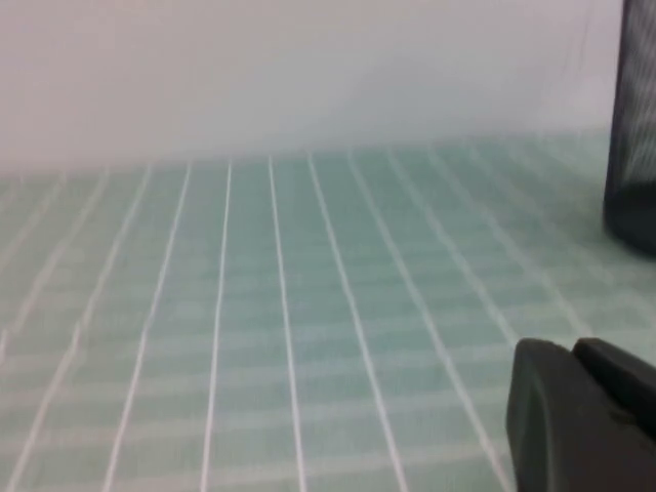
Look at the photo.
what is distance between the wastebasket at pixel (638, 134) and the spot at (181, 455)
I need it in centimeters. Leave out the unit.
39.9
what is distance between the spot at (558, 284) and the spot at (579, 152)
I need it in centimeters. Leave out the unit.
31.6
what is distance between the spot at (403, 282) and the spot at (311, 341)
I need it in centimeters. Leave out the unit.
10.1
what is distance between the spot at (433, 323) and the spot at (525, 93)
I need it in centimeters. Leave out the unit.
44.4
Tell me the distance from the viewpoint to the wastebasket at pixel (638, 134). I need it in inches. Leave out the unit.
18.7
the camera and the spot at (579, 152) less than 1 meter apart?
Yes.
